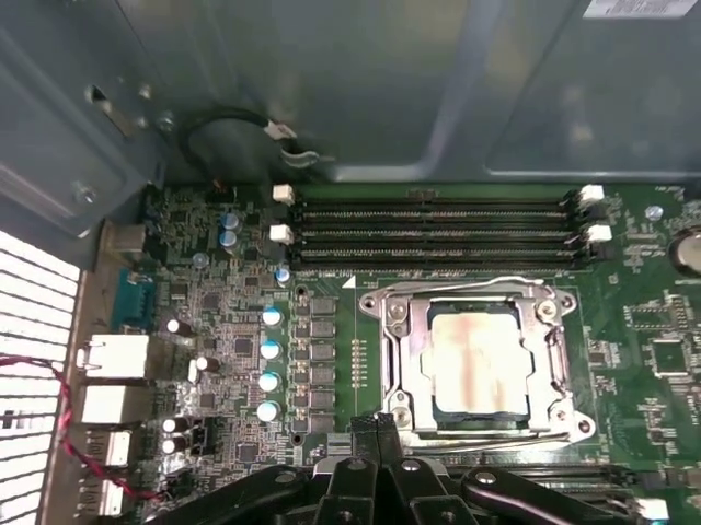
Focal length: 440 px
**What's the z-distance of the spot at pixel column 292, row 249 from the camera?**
7.9 inches.

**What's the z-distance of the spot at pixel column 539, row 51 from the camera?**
5.6 inches.

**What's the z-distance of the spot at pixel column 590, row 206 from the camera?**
8.0 inches.

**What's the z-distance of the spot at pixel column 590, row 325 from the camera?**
8.0 inches.

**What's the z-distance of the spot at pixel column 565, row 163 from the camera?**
8.3 inches.

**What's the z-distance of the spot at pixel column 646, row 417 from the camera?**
7.5 inches.

